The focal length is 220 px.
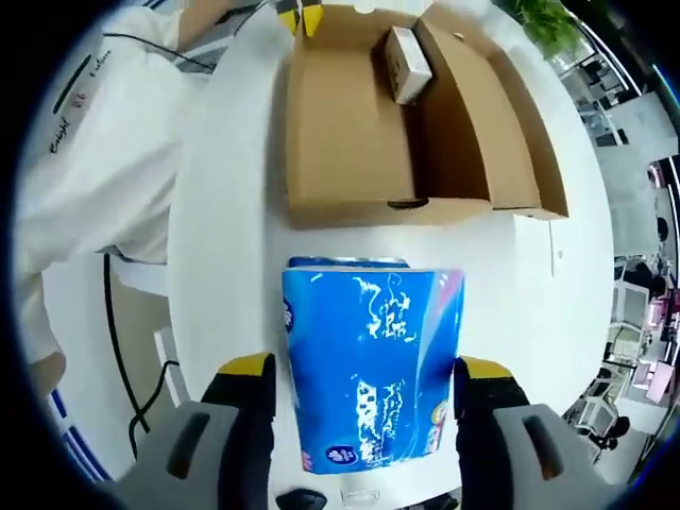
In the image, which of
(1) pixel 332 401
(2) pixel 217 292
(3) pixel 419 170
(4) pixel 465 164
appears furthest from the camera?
(3) pixel 419 170

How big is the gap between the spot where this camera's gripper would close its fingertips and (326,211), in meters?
0.097

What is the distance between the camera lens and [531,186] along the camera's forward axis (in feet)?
0.675

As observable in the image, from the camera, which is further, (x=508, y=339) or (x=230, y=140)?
(x=508, y=339)

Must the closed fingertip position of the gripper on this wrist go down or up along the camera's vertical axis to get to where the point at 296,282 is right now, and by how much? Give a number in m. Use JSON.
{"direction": "up", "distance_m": 0.045}

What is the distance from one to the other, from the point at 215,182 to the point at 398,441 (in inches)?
11.01

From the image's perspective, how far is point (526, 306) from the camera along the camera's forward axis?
10.71 inches

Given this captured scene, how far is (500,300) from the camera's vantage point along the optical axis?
0.854 feet

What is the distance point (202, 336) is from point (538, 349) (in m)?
0.509

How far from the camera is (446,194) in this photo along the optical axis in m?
0.207

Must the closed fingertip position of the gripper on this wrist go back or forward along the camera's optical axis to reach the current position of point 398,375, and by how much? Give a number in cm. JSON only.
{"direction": "back", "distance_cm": 3.5}

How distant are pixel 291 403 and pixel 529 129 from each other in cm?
46.4

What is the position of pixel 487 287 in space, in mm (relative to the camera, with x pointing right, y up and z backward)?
(168, -37, -255)

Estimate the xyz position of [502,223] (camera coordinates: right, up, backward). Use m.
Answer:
(0.202, 0.050, -0.265)

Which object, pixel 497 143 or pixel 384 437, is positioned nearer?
pixel 384 437

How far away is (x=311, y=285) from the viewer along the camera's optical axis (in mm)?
93

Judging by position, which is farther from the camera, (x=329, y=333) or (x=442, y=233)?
(x=442, y=233)

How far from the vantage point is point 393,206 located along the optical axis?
0.470 feet

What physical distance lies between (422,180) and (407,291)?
0.582ft

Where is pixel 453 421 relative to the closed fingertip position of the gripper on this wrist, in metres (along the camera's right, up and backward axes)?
(0.128, -0.181, -0.113)

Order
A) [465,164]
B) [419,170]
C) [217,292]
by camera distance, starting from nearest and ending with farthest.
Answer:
1. [465,164]
2. [217,292]
3. [419,170]

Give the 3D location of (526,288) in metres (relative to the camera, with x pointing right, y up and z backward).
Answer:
(0.261, -0.045, -0.272)

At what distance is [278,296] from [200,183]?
0.159 m

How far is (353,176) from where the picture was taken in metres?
0.221

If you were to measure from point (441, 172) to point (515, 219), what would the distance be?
0.164 metres

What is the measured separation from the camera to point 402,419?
91mm

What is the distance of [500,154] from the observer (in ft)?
0.576
